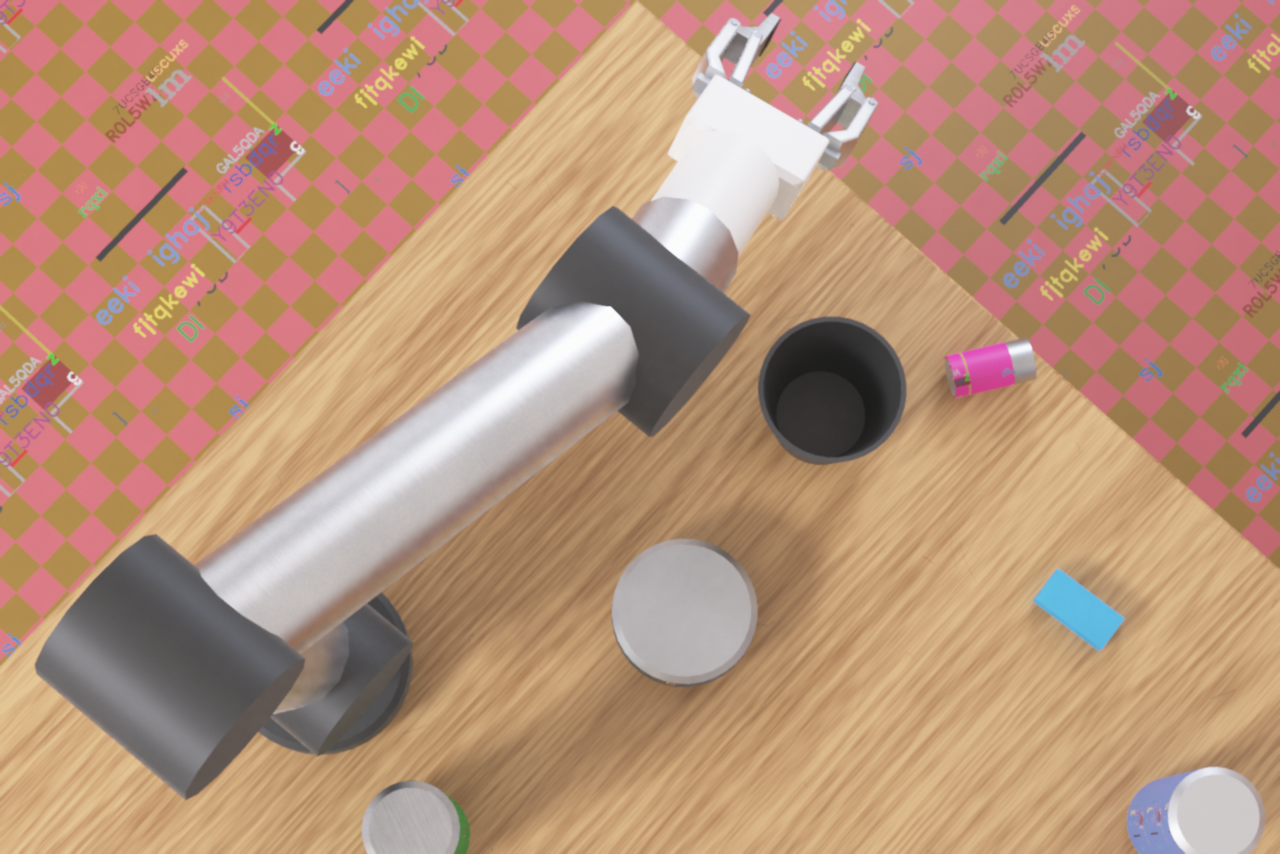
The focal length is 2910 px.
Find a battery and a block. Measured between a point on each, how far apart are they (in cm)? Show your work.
Battery: at (990, 367), depth ≈ 172.7 cm
Block: at (1078, 609), depth ≈ 171.8 cm
Gap in the image plane ≈ 15.2 cm
Depth gap = 172.7 - 171.8 = 0.9 cm
Total distance = √(gap in the image plane² + depth gap²) = √(15.2² + 0.9²) = 15.2 cm
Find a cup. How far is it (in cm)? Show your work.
Position in the image: (831, 390)
Edges: (794, 326), (870, 452)
Size in pixels = √((870 - 794)² + (452 - 326)²) = 147 px
Real size ≈ 8.6 cm
Distance from the camera = focal length × real size / size in pixels = 2910 × 8.6 / 147 = 170.2 cm
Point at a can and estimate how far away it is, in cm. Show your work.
Position in the image: (684, 612)
Edges: (685, 539), (685, 686)
Size in pixels = 686 - 539 = 147 px
Real size ≈ 8.5 cm
Distance from the camera = focal length × real size / size in pixels = 2910 × 8.5 / 147 = 168.3 cm
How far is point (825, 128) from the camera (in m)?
1.640
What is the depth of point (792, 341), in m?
1.675
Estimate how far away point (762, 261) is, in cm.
176.2
